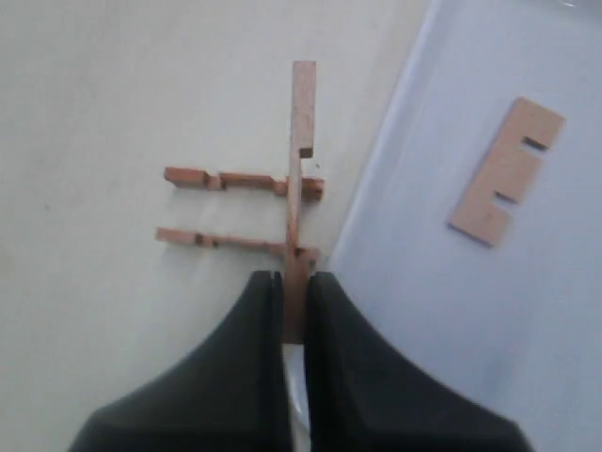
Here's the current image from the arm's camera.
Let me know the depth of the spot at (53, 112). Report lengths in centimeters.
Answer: 24.8cm
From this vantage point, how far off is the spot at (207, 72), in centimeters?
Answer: 24.9cm
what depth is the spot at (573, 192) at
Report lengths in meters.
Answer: 0.231m
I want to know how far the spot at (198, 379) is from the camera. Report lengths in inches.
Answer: 2.7in
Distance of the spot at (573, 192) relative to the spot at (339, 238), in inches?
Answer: 4.6in
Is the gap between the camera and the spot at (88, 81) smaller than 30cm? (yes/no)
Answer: yes
